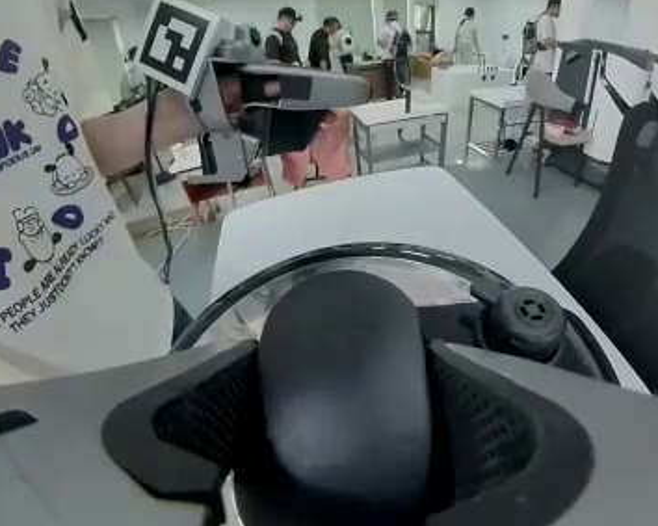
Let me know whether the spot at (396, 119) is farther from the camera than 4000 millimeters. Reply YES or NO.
NO
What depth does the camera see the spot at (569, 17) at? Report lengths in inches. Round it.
Approximately 58 inches
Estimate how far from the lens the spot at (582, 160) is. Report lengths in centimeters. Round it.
Approximately 178 centimeters
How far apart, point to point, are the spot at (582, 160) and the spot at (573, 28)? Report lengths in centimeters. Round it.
Approximately 137 centimeters
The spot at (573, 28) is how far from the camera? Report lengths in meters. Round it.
Approximately 1.51 meters
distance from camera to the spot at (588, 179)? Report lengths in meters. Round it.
Approximately 1.80 meters
